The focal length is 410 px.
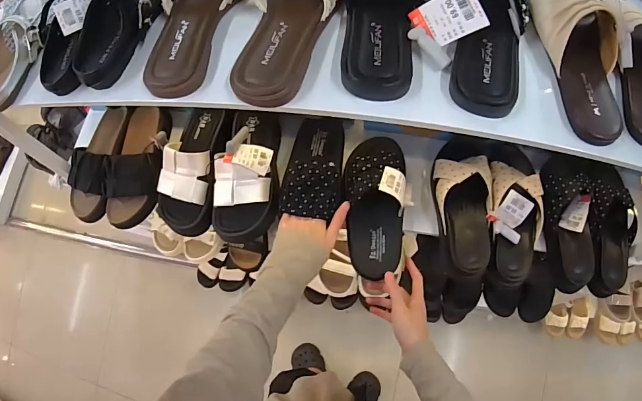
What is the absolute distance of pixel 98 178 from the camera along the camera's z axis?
0.67 meters

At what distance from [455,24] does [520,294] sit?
71.1cm

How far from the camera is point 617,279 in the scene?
544mm

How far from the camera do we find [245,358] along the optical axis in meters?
0.44

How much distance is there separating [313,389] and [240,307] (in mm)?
224

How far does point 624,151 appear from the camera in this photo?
326 mm

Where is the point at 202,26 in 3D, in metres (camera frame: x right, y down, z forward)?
(-0.124, -0.186, 0.393)

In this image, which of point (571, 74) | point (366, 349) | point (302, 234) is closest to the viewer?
point (571, 74)

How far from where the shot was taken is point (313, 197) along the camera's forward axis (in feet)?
2.00

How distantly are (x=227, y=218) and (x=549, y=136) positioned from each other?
48.5 centimetres

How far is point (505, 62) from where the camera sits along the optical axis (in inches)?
13.79

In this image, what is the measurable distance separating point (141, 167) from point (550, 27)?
64.9 centimetres

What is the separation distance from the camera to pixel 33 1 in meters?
0.43

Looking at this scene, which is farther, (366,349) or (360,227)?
(366,349)

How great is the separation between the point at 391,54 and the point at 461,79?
0.226 feet

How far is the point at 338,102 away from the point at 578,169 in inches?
20.15

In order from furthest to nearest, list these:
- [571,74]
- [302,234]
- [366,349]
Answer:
[366,349], [302,234], [571,74]

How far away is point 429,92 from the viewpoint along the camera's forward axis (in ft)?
1.19

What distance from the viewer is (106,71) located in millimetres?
389

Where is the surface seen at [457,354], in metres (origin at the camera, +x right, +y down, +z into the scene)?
(0.537, 0.594, 1.450)

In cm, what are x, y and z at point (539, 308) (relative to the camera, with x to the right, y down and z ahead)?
(52.6, 25.2, 85.4)

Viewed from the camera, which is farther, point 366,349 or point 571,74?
point 366,349
